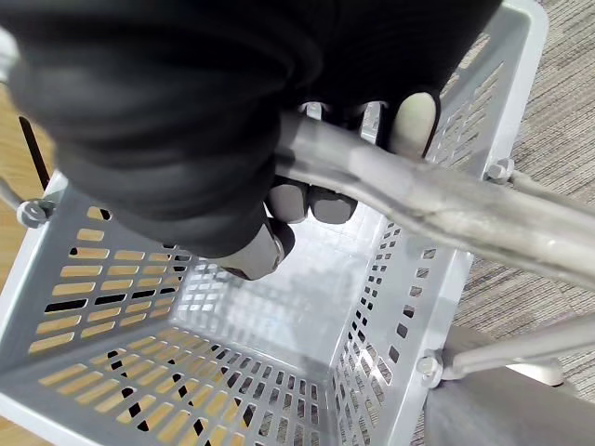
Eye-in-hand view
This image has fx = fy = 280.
How far back from the lens is the grey shopping basket at (112, 308) (millimeters)? Leave out the unit. 265
i need the depth for the point at (184, 367)
[millimeters] Leave out the unit. 281
I'm trying to figure out if the point at (509, 413) or the point at (276, 397) is closer to the camera. Which? point at (509, 413)
Check if the point at (447, 329) is closer to camera than the point at (324, 253). Answer yes or no. yes
Estimate the camera's range to the point at (522, 14). [millimeters] Leave out the unit. 165
What is the true 3D distance from the point at (509, 413) to the grey shopping basket at (112, 308) (millimeters)? Leave out the unit. 298
From this vantage point, how far off is the point at (214, 191) (millimeters)? Leave out the unit. 58
what's the real distance the point at (214, 191) to the point at (184, 367)
[millimeters] Leave out the unit. 279
